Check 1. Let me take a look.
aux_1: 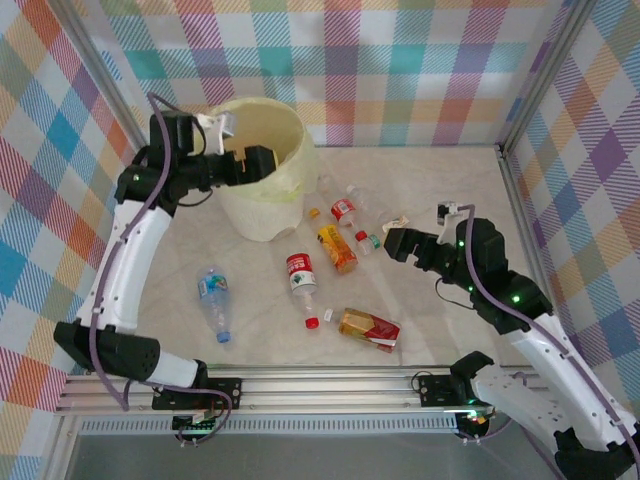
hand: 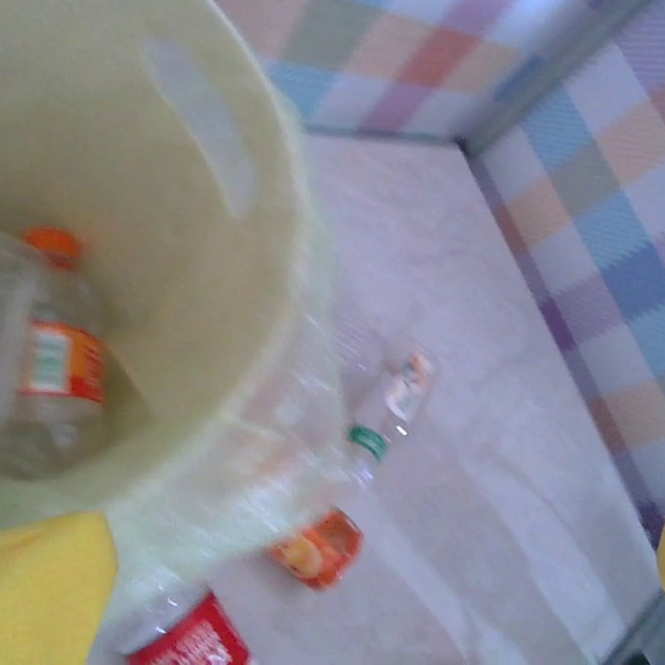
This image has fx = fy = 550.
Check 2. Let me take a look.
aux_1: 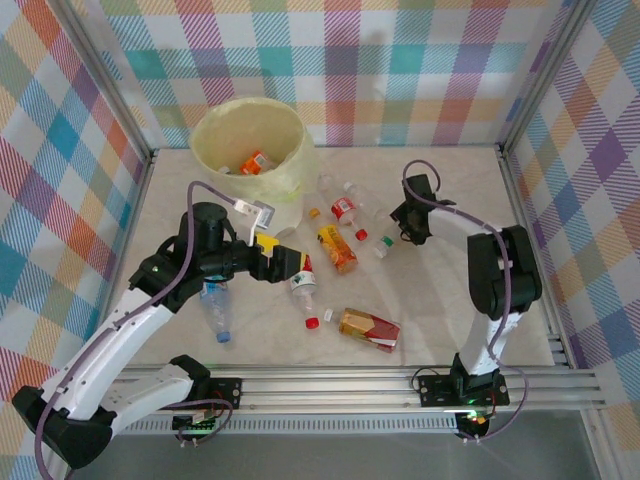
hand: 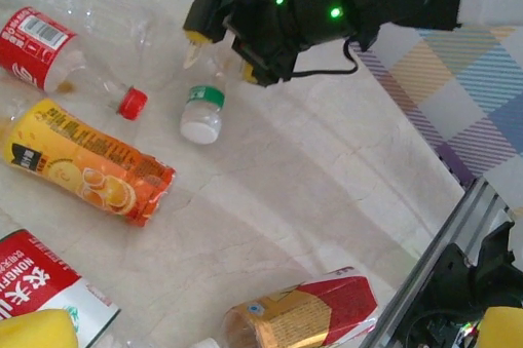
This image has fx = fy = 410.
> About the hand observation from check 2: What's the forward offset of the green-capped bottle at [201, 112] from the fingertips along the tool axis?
323 mm
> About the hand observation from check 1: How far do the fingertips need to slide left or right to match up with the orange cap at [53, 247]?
199 mm left
